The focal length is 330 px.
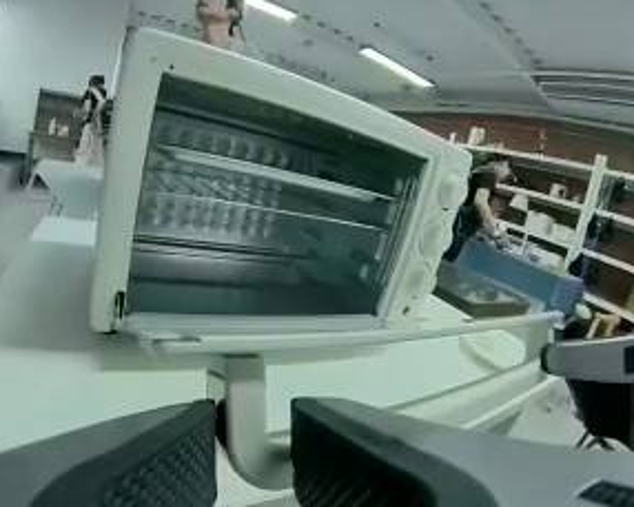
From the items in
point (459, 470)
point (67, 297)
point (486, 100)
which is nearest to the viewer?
point (459, 470)

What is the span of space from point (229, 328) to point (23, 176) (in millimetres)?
4813

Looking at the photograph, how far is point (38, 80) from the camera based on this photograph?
302.3cm

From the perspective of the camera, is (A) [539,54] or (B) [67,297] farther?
(A) [539,54]

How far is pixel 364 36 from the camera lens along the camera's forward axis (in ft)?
12.870

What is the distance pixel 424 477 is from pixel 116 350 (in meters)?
0.286

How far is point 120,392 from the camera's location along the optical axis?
221 mm

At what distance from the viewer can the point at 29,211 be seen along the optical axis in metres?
2.531

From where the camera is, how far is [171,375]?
0.263 m

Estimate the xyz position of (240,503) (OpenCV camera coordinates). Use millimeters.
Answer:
(-40, 153, 174)

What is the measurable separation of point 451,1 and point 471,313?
2.629m

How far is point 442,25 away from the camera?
10.325ft

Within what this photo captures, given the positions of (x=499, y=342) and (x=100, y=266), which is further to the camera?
(x=499, y=342)

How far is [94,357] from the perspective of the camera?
0.242 metres

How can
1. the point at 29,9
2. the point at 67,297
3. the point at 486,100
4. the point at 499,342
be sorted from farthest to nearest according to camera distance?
the point at 486,100 > the point at 29,9 > the point at 499,342 > the point at 67,297

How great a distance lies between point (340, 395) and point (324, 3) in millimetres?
4160

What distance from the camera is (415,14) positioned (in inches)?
120.93

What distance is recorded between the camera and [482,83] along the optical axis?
4114 mm

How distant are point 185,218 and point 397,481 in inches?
19.44

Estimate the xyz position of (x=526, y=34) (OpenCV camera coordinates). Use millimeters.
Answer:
(2205, -2136, 2838)

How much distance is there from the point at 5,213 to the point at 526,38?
544.8cm

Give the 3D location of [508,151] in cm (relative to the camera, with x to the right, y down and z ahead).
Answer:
(239.6, -121.3, 390.0)

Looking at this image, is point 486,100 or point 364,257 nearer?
point 364,257
